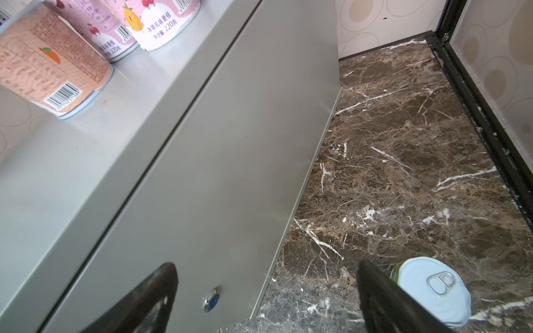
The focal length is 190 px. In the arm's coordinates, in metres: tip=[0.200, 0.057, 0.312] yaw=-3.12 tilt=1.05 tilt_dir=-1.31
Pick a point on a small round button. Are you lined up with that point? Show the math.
Small round button: at (211, 301)
Where the gripper would land if lowered straight down: (328, 279)
Error right in the picture: about -0.122 m
Error up in the picture: about -0.022 m
Picture right, in the arm's axes = (cos(yaw), sin(yaw)) = (cos(-3.12), sin(-3.12)) = (-1.000, -0.022)
Picture up, in the arm's axes = (-sin(yaw), cos(yaw)) = (0.022, -1.000)
Move = error right * picture right + error up * picture up = -0.122 * (-1.000, -0.022) + (-0.022) * (0.022, -1.000) = (0.122, 0.025) m
Goal = tip + move = (0.200, 0.057) + (0.122, 0.025) = (0.322, 0.082) m
Distance to move = sqrt(0.122^2 + 0.025^2) = 0.125 m
Lined up (within 0.02 m)? 0.125 >= 0.02, so no
